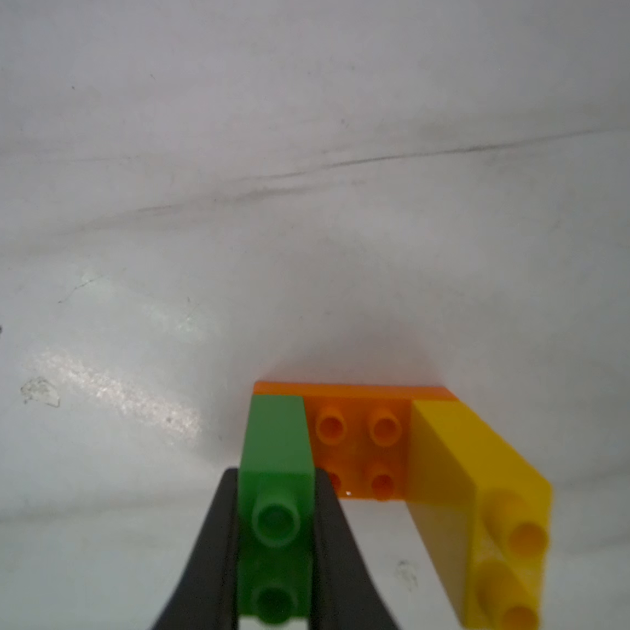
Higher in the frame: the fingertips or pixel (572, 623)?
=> In the frame, the fingertips appear higher than pixel (572, 623).
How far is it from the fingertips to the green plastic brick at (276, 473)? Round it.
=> About 1 inch.
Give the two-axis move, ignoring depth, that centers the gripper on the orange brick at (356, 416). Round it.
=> Right 1 inch; up 0 inches.
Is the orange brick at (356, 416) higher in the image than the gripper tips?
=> Yes.
